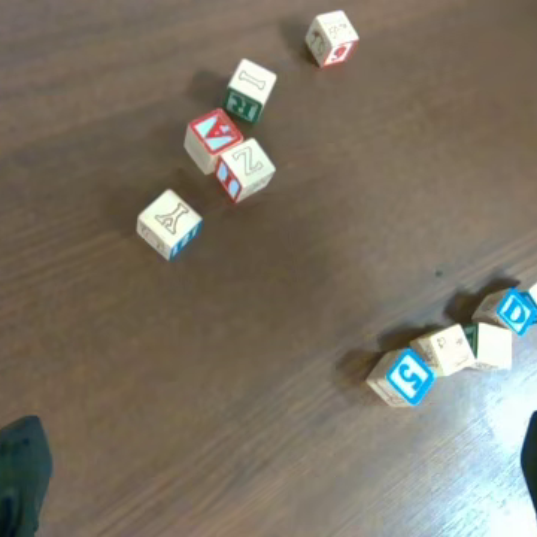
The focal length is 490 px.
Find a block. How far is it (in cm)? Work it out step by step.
Location: (170, 221)
Edge pixels: (149, 205), (188, 244)
Size in pixels = √((188 - 149)² + (244 - 205)²) = 55 px
Physical size ≈ 3.6 cm
Distance = focal length × physical size / size in pixels = 490 × 3.6 / 55 = 32.1 cm
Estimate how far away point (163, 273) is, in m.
0.338
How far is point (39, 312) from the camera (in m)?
0.308
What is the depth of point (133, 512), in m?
0.292
